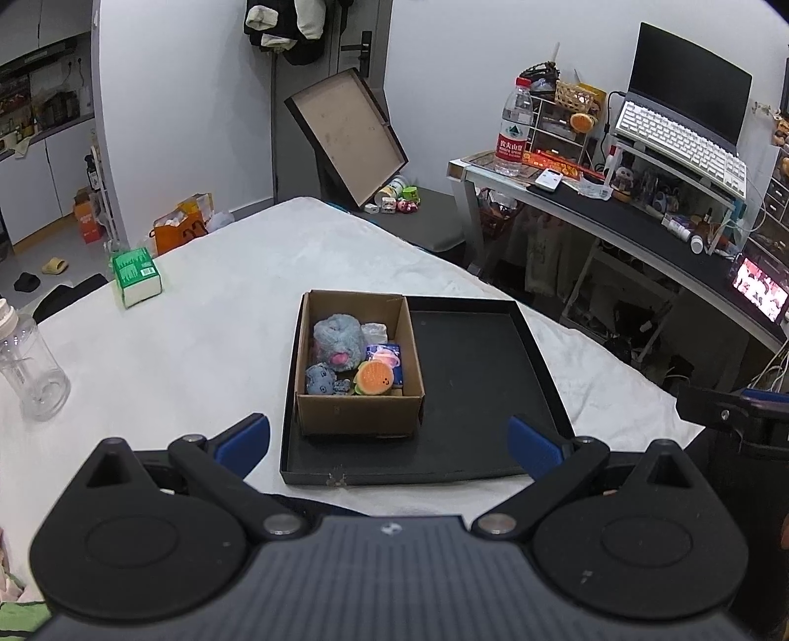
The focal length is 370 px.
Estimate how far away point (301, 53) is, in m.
1.244
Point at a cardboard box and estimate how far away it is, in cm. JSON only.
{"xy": [395, 414], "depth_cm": 44.2}
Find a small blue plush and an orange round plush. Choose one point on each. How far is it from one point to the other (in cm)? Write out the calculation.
Small blue plush: at (340, 345), depth ≈ 51.2 cm
Orange round plush: at (374, 379), depth ≈ 49.7 cm
Offset in the image plane ≈ 6.5 cm
Depth offset = 51.2 - 49.7 = 1.5 cm
Distance = √(offset in the image plane² + depth offset²) = √(6.5² + 1.5²) = 6.7 cm
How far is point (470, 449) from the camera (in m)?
0.487
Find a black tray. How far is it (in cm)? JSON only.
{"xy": [481, 359], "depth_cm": 61.9}
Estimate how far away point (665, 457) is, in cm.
7.2
